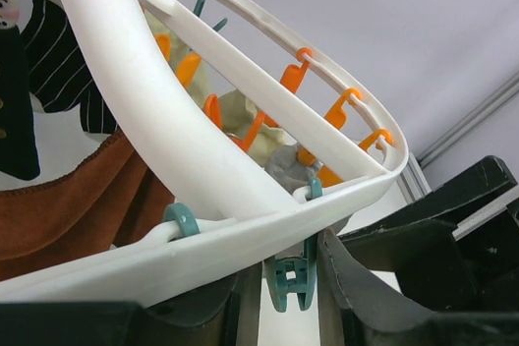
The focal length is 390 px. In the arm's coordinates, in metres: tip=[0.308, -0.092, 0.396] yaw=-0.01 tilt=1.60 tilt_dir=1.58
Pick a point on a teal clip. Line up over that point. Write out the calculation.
Teal clip: at (292, 280)
Going straight down, the gripper lands at: (287, 236)
Gap right in the image: about 0.006 m
Gap up in the image: about -0.015 m
Image right, in the arm's axes = (cos(yaw), sin(yaw)) = (cos(-0.01), sin(-0.01)) = (1.000, -0.010)
Image up, in the arm's axes = (-sin(yaw), cos(yaw)) = (0.010, 1.000)
Move = gap right * image right + gap up * image up = 0.006 * (1.000, -0.010) + (-0.015) * (0.010, 1.000) = (0.006, -0.015) m
Target = tip + move = (0.308, -0.092) + (0.006, -0.015) = (0.314, -0.107) m
Distance to move = sqrt(0.006^2 + (-0.015)^2) = 0.016 m
Lined up already (within 0.02 m)? 0.016 < 0.02, so yes
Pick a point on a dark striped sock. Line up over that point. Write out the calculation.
Dark striped sock: at (56, 64)
Going straight down, the gripper lands at: (287, 236)
Gap right in the image: about -0.136 m
Gap up in the image: about 0.151 m
Image right, in the arm's axes = (cos(yaw), sin(yaw)) = (cos(-0.01), sin(-0.01)) = (1.000, -0.010)
Image up, in the arm's axes = (-sin(yaw), cos(yaw)) = (0.010, 1.000)
Move = gap right * image right + gap up * image up = -0.136 * (1.000, -0.010) + 0.151 * (0.010, 1.000) = (-0.134, 0.152) m
Target = tip + move = (0.308, -0.092) + (-0.134, 0.152) = (0.174, 0.060) m
Distance to move = sqrt((-0.134)^2 + 0.152^2) = 0.203 m
Lined up already (within 0.02 m)? 0.203 >= 0.02, so no
